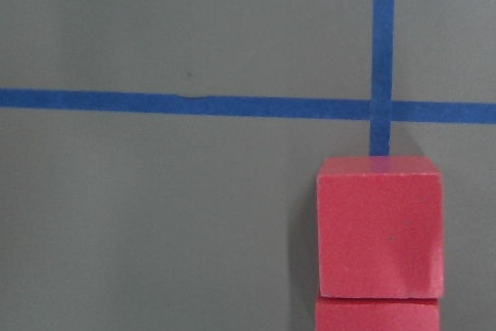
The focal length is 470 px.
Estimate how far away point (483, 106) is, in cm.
22.7
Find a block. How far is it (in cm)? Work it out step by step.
Position in the image: (379, 204)
Edge pixels: (318, 229), (442, 226)
Apparent span = √((442 - 318)² + (229 - 226)²) = 124 px
Real span ≈ 4.9 cm
Depth = focal length · real span / apparent span = 470 · 4.9 / 124 = 18.6 cm
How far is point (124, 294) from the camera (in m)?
0.254
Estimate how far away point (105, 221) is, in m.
0.252
